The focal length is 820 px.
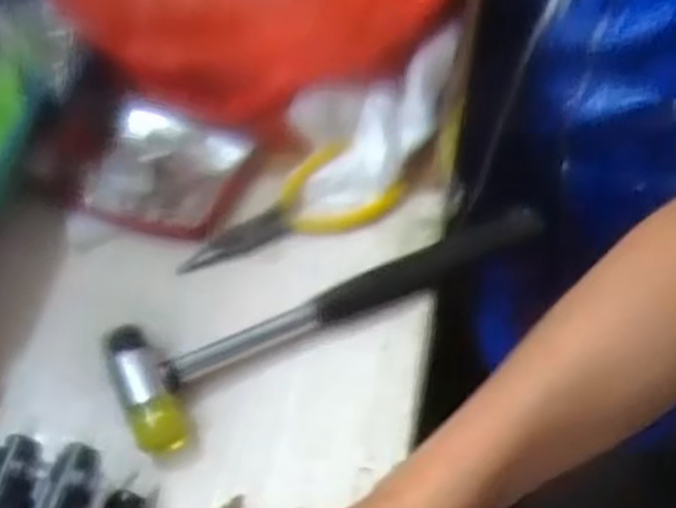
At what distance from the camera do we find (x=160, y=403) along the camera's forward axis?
1.261ft

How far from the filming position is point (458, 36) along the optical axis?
17.86 inches

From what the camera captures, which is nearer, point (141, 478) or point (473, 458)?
point (473, 458)

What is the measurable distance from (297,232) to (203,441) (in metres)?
0.13

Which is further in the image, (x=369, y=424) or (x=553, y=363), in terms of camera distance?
(x=369, y=424)

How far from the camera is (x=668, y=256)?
1.193 feet

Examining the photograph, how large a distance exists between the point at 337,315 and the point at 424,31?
6.40 inches

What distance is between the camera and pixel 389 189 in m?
0.47

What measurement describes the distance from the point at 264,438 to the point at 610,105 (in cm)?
31.0

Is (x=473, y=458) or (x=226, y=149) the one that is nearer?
(x=473, y=458)

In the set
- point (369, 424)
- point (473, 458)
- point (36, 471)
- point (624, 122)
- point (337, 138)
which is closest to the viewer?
point (473, 458)

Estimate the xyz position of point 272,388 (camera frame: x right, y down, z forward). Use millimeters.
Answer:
(-32, 66, 406)

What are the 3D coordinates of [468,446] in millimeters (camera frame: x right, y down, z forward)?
(51, 75, 321)

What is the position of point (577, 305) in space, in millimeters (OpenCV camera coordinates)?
(104, 22, 358)

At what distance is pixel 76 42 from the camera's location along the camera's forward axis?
1.570 ft

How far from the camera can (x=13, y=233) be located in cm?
45.4

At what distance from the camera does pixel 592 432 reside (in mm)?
346

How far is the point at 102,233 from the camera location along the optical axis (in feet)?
1.53

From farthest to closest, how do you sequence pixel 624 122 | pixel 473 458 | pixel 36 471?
pixel 624 122 → pixel 36 471 → pixel 473 458

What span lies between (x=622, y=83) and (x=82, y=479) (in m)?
0.39

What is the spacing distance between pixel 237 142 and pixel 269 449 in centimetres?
19.1

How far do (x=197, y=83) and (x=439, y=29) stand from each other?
0.14 metres

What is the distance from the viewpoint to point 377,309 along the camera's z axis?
425 millimetres
